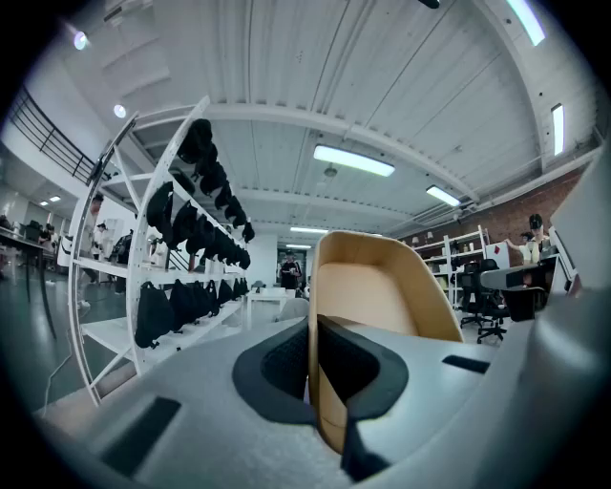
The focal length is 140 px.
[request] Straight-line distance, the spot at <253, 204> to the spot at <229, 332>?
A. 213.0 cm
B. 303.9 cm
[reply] B. 303.9 cm
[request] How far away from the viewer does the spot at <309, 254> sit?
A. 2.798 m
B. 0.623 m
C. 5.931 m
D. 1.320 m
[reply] C. 5.931 m
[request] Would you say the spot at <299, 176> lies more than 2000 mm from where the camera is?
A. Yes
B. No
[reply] A. Yes
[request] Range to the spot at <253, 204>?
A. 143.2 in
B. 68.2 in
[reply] A. 143.2 in
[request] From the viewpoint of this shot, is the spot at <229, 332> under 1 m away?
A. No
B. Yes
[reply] A. No
